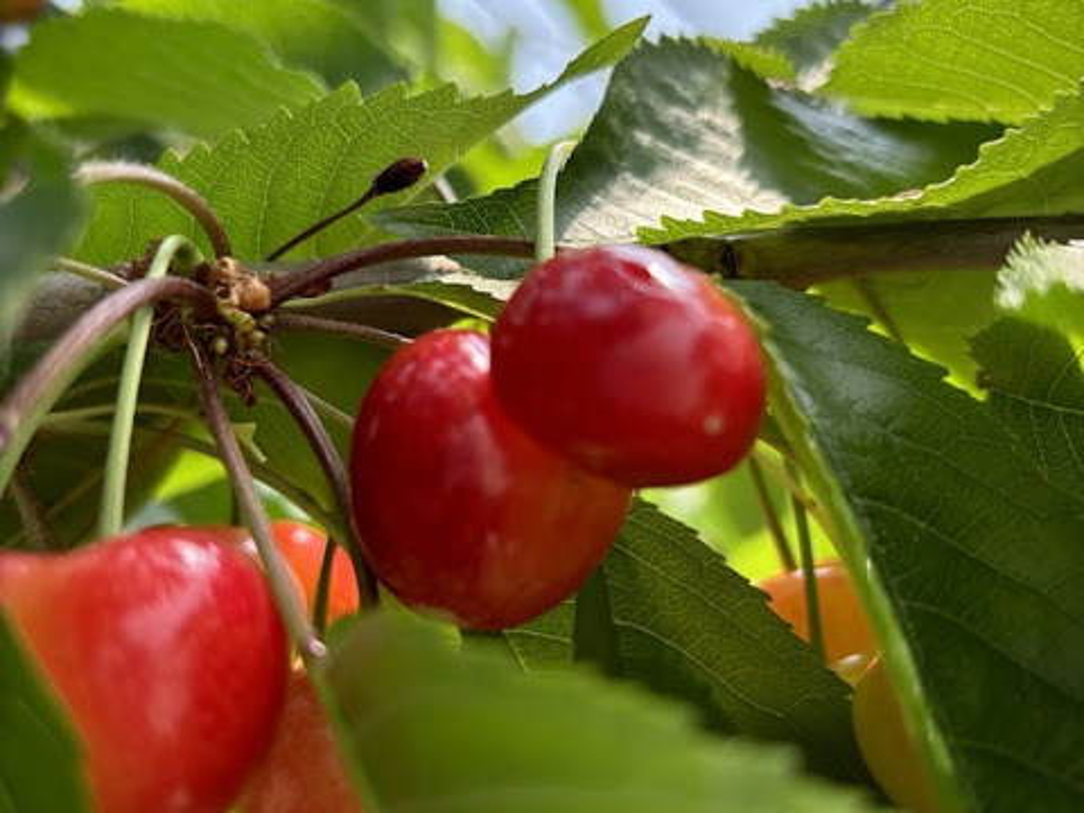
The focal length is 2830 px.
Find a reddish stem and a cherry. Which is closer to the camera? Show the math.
Reddish stem: at (391, 254), depth ≈ 23.5 cm
Cherry: at (470, 493), depth ≈ 20.5 cm
Depths: 20.5 < 23.5
Closer: cherry
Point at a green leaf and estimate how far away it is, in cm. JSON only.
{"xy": [705, 154], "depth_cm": 28.5}
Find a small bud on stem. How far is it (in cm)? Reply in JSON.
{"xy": [376, 188], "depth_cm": 25.0}
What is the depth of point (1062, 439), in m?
0.242
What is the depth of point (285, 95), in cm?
32.1
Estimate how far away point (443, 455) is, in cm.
20.6
